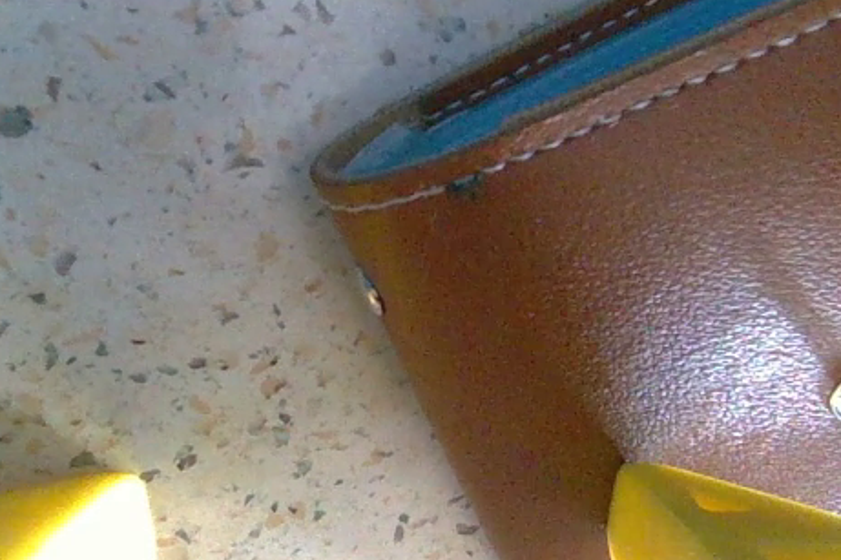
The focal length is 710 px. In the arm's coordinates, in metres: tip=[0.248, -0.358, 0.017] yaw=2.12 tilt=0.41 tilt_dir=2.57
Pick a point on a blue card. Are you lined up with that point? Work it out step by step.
Blue card: pixel (637, 39)
Where the gripper would land: (352, 464)
Gap right in the image ≈ 0.031 m
Gap up in the image ≈ 0.058 m
Image right, in the arm's axes = (cos(yaw), sin(yaw)) = (cos(2.12), sin(2.12)) = (-0.522, 0.853)
Image up, in the arm's axes = (-sin(yaw), cos(yaw)) = (-0.853, -0.522)
Move = gap right × image right + gap up × image up = 0.031 × (-0.522, 0.853) + 0.058 × (-0.853, -0.522) = (-0.066, -0.004) m
Target = tip + move = (0.248, -0.358) + (-0.066, -0.004) = (0.182, -0.362) m
Distance to move = √((-0.066)² + (-0.004)²) = 0.066 m
Lined up (within 0.02 m)? 0.066 ≥ 0.02, so no
